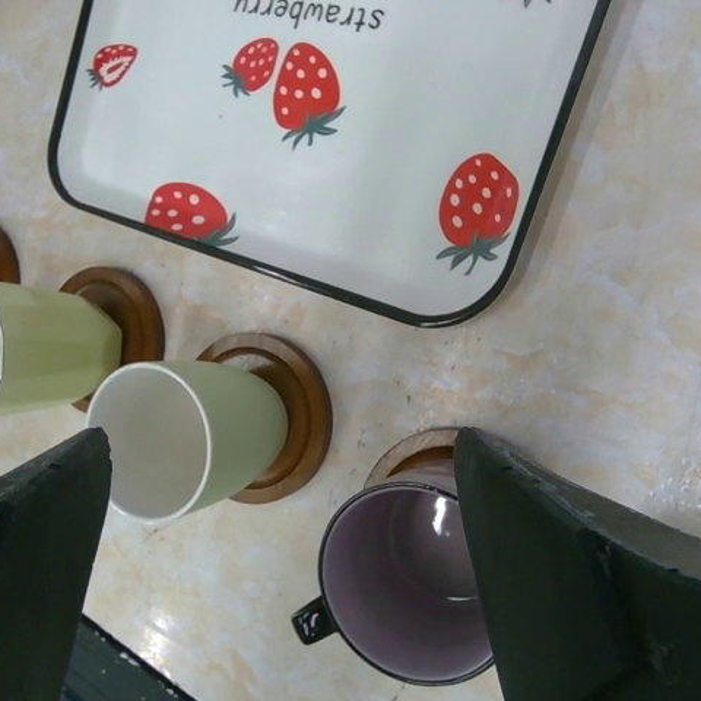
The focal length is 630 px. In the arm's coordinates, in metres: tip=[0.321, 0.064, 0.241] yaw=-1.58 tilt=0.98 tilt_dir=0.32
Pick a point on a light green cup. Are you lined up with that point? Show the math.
Light green cup: pixel (16, 343)
Going straight down, the gripper lands at: (467, 405)
Gap right in the picture ≈ -0.229 m
Gap up in the picture ≈ 0.035 m
Picture right, in the arm's axes = (cos(yaw), sin(yaw)) = (cos(-1.58), sin(-1.58)) = (-0.009, -1.000)
Picture up, in the arm's axes = (-sin(yaw), cos(yaw)) = (1.000, -0.009)
Move = gap right · picture right + gap up · picture up = -0.229 · (-0.009, -1.000) + 0.035 · (1.000, -0.009) = (0.037, 0.229) m
New position = tip + move = (0.321, 0.064) + (0.037, 0.229) = (0.358, 0.293) m
Length of the move = √(0.037² + 0.229²) = 0.232 m
Lined up (within 0.02 m)? 0.232 ≥ 0.02, so no
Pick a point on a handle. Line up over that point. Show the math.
Handle: pixel (313, 619)
Going straight down, the gripper lands at: (467, 405)
Gap right in the picture ≈ -0.059 m
Gap up in the picture ≈ -0.102 m
Picture right, in the arm's axes = (cos(yaw), sin(yaw)) = (cos(-1.58), sin(-1.58)) = (-0.009, -1.000)
Picture up, in the arm's axes = (-sin(yaw), cos(yaw)) = (1.000, -0.009)
Move = gap right · picture right + gap up · picture up = -0.059 · (-0.009, -1.000) + (-0.102) · (1.000, -0.009) = (-0.101, 0.060) m
New position = tip + move = (0.321, 0.064) + (-0.101, 0.060) = (0.220, 0.124) m
Length of the move = √((-0.101)² + 0.060²) = 0.117 m
Lined up already (within 0.02 m)? 0.117 ≥ 0.02, so no
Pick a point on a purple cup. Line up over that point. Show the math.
Purple cup: pixel (399, 605)
Going straight down, the gripper lands at: (467, 405)
Gap right in the picture ≈ -0.026 m
Gap up in the picture ≈ -0.101 m
Picture right, in the arm's axes = (cos(yaw), sin(yaw)) = (cos(-1.58), sin(-1.58)) = (-0.009, -1.000)
Picture up, in the arm's axes = (-sin(yaw), cos(yaw)) = (1.000, -0.009)
Move = gap right · picture right + gap up · picture up = -0.026 · (-0.009, -1.000) + (-0.101) · (1.000, -0.009) = (-0.101, 0.027) m
New position = tip + move = (0.321, 0.064) + (-0.101, 0.027) = (0.220, 0.091) m
Length of the move = √((-0.101)² + 0.027²) = 0.105 m
Lined up already (within 0.02 m)? 0.105 ≥ 0.02, so no
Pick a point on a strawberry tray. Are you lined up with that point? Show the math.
Strawberry tray: pixel (317, 138)
Going straight down, the gripper lands at: (467, 405)
Gap right in the picture ≈ -0.088 m
Gap up in the picture ≈ 0.165 m
Picture right, in the arm's axes = (cos(yaw), sin(yaw)) = (cos(-1.58), sin(-1.58)) = (-0.009, -1.000)
Picture up, in the arm's axes = (-sin(yaw), cos(yaw)) = (1.000, -0.009)
Move = gap right · picture right + gap up · picture up = -0.088 · (-0.009, -1.000) + 0.165 · (1.000, -0.009) = (0.166, 0.087) m
New position = tip + move = (0.321, 0.064) + (0.166, 0.087) = (0.487, 0.151) m
Length of the move = √(0.166² + 0.087²) = 0.187 m
Lined up (within 0.02 m)? 0.187 ≥ 0.02, so no
